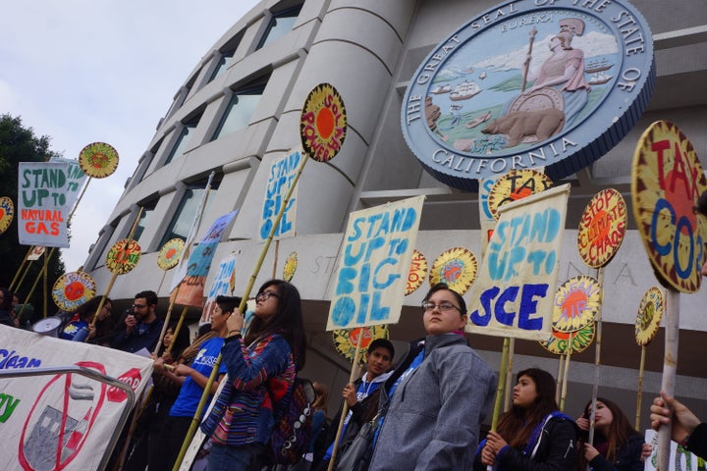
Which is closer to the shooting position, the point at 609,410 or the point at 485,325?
the point at 485,325

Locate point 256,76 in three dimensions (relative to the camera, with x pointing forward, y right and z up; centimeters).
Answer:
(1536, -260, 429)

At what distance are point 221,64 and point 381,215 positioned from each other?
56.6 feet

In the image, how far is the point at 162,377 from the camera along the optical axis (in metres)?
4.44

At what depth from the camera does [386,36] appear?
522 inches

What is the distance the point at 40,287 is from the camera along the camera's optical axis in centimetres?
2131

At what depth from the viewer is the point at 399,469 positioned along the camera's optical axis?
232cm

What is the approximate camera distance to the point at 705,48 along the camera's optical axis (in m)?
10.1

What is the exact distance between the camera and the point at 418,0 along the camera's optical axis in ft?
46.3

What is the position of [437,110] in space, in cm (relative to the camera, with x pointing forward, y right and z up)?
(1065, 157, 234)

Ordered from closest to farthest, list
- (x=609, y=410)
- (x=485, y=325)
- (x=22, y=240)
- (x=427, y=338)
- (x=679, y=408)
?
(x=679, y=408)
(x=427, y=338)
(x=485, y=325)
(x=609, y=410)
(x=22, y=240)

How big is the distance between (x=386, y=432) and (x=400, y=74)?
38.5ft

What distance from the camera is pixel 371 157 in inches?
482

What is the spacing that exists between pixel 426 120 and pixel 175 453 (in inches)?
317

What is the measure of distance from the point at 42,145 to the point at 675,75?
21.0 meters

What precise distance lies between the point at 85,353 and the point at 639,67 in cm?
835

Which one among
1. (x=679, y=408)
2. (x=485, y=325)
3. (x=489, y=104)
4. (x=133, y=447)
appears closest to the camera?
(x=679, y=408)

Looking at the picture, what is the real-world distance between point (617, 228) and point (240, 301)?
3.04m

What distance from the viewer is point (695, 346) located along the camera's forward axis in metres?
7.23

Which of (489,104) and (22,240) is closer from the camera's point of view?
(22,240)

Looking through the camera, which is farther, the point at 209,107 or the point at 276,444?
the point at 209,107

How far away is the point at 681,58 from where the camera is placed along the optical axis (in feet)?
33.8

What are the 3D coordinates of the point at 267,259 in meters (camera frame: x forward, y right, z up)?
(10.16, -1.53, -0.43)
